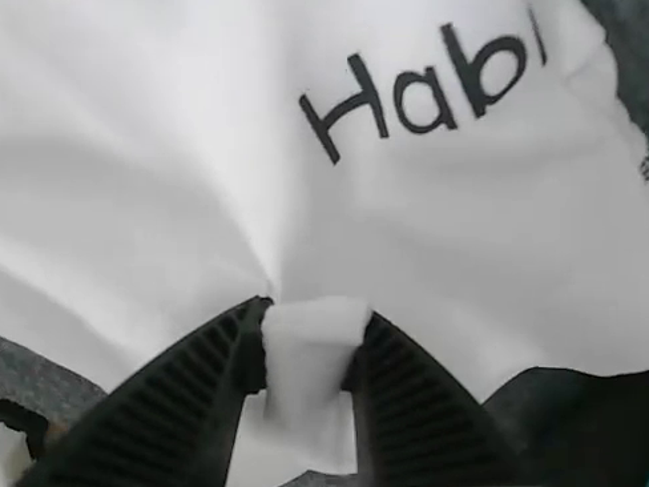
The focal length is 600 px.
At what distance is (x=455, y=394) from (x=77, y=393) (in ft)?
0.455

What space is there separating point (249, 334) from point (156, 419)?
0.085 feet

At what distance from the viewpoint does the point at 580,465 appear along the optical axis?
0.548ft

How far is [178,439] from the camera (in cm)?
9.2

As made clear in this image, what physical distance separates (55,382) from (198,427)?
0.391 feet

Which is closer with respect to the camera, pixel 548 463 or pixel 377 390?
pixel 377 390

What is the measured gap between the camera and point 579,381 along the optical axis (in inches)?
7.01

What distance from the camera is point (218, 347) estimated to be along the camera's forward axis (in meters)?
0.112

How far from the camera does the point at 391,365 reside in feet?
0.360

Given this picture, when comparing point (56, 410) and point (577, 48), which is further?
point (56, 410)

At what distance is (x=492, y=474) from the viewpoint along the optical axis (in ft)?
0.285

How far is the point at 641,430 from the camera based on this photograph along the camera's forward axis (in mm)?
156

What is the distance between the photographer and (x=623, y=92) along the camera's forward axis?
0.430ft

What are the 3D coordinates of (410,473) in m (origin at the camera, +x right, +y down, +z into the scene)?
(0.012, 0.033, 0.088)

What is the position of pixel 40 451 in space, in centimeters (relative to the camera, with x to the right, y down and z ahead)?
(-9.9, 7.3, 21.3)

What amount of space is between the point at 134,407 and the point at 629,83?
0.119 meters

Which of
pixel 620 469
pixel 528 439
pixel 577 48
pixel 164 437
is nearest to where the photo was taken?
pixel 164 437

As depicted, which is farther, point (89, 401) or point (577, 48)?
point (89, 401)

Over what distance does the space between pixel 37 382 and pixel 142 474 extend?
0.128 meters

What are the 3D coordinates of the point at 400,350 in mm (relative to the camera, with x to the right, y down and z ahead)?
(14, 20, 113)

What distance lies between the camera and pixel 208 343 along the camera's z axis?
4.39 inches

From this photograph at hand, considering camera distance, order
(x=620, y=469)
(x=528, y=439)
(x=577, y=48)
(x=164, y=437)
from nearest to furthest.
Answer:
1. (x=164, y=437)
2. (x=577, y=48)
3. (x=620, y=469)
4. (x=528, y=439)

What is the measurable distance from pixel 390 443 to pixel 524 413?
10.8 cm
